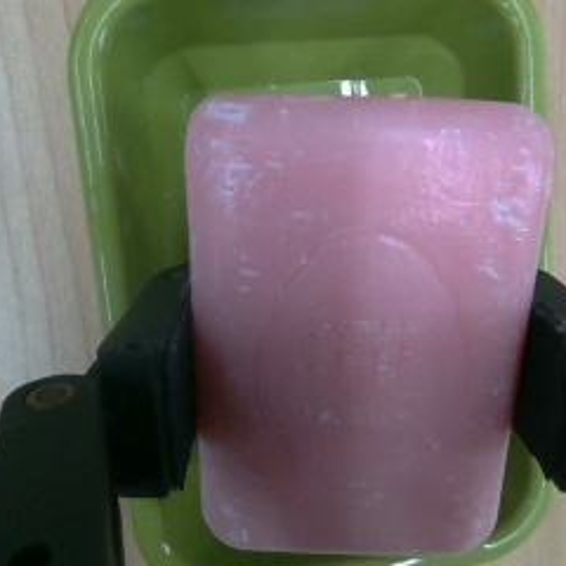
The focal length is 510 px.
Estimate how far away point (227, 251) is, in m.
0.068
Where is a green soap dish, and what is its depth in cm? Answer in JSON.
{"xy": [163, 53], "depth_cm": 10.8}
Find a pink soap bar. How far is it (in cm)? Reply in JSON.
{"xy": [369, 199], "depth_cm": 6.5}
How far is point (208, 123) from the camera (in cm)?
6.5
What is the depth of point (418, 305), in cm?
6.9
